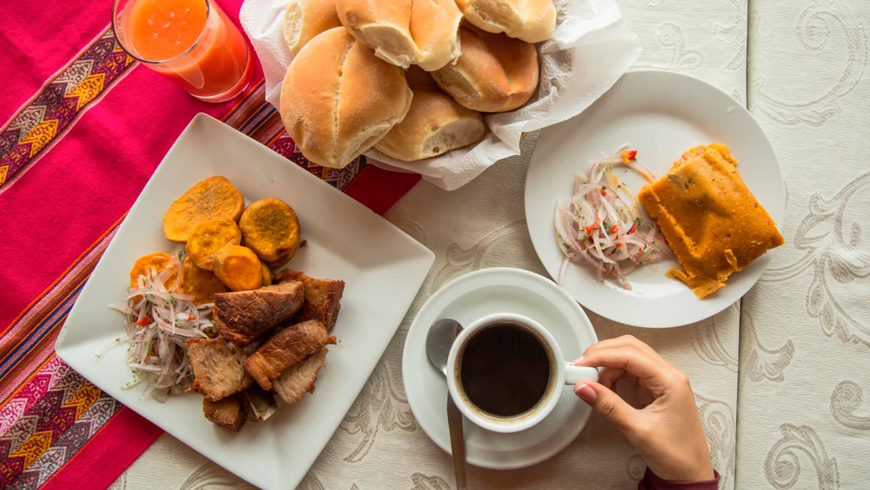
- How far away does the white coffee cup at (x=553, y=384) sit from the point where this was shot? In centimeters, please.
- 46 centimeters.
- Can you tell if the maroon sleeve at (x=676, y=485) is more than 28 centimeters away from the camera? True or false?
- true
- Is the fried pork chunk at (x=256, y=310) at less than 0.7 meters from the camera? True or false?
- true
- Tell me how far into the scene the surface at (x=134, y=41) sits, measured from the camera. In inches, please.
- Maybe 20 inches.
